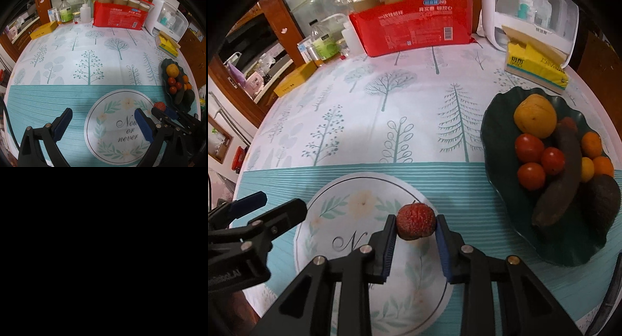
<question>What depth does the camera see the bumpy red lychee located at x=415, y=220 at? Round it.</question>
<answer>0.11 meters</answer>
<question>What depth does the camera see point x=416, y=243 at? Round it.</question>
<answer>0.14 meters</answer>
<question>What depth does the camera see the dark green leaf-shaped plate located at x=500, y=144 at? Round it.</question>
<answer>0.14 meters</answer>
<question>What depth does the camera see point x=477, y=242 at? Round it.</question>
<answer>0.13 meters</answer>
<question>What depth does the camera see point x=406, y=157 at? Round it.</question>
<answer>0.17 meters</answer>
<question>What depth does the camera see point x=324, y=137 at? Round it.</question>
<answer>0.22 meters</answer>
